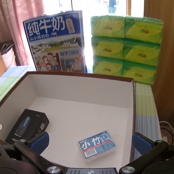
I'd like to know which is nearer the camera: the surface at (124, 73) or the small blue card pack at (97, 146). small blue card pack at (97, 146)
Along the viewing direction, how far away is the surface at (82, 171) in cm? 5.2
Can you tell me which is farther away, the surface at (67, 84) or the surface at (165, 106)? surface at (165, 106)
